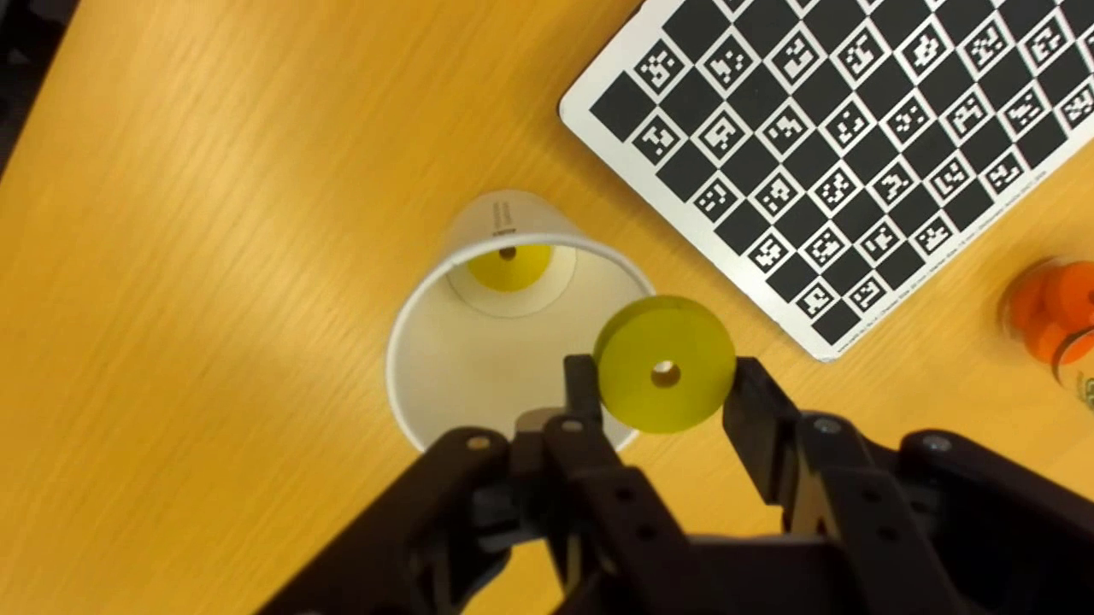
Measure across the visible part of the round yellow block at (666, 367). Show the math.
Actual size ~ 3.7 cm
Endpoints: (653, 297), (679, 431)
Size in pixels = sqrt((679 - 653)**2 + (431 - 297)**2) = 136 px
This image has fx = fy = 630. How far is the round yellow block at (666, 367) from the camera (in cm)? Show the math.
Distance from the camera = focal length * actual size / size in pixels = 630 * 3.7 / 136 = 17.1 cm
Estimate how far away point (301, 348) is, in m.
0.298
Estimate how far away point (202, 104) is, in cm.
24.8
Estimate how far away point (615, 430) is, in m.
0.187
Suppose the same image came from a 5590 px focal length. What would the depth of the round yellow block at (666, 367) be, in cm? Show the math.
Distance from the camera = focal length * actual size / size in pixels = 5590 * 3.7 / 136 = 152.1 cm
